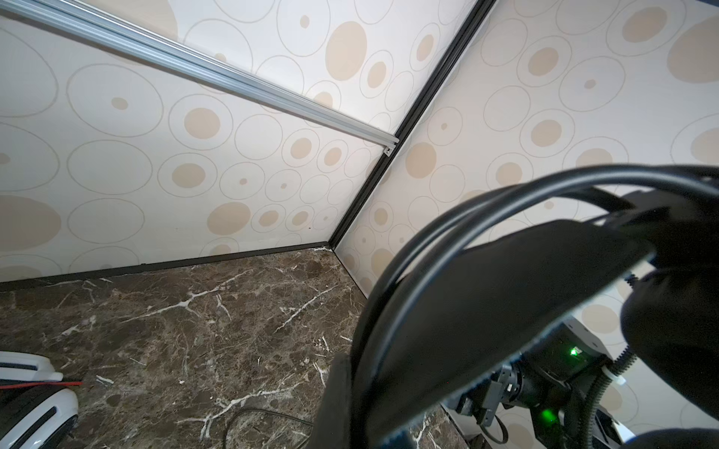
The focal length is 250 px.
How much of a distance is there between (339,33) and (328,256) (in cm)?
62.3

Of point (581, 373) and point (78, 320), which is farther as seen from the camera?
point (78, 320)

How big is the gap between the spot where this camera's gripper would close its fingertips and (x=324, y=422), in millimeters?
34

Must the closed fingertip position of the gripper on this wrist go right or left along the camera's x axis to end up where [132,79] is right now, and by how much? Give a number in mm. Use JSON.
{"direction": "left", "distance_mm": 322}

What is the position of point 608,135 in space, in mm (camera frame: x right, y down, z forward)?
(529, -175, 528)

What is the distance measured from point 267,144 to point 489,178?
1.858 feet

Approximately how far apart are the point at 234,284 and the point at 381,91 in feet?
1.950

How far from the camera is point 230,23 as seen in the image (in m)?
0.383

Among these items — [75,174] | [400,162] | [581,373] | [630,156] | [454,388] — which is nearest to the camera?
[454,388]

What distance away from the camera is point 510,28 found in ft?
2.074

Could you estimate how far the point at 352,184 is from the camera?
0.864 m

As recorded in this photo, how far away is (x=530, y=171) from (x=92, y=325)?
93.8 cm

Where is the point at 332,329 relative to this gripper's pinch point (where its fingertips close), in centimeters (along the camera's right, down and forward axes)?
(-6.5, 21.8, 59.5)

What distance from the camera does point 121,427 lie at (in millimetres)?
366

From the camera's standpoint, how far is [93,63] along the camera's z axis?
0.330 meters

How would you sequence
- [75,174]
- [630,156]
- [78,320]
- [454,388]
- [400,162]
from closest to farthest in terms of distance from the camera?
[454,388] < [75,174] < [78,320] < [630,156] < [400,162]

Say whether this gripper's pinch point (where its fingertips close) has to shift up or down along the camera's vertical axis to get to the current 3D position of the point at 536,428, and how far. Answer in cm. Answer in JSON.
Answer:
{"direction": "down", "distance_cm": 17.4}

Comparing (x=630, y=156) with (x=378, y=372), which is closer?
(x=378, y=372)

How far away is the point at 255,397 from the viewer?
0.481m

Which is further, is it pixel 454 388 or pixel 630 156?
pixel 630 156

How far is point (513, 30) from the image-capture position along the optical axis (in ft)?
2.060

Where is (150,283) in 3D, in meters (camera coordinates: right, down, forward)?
(-0.431, 0.115, 0.526)

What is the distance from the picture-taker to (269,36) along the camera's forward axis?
1.397 feet

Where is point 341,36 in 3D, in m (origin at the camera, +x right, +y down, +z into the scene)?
(-0.030, -0.349, 0.500)

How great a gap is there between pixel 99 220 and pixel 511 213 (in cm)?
64.6

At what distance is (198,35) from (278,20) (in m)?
0.127

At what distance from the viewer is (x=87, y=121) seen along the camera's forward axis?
0.365 m
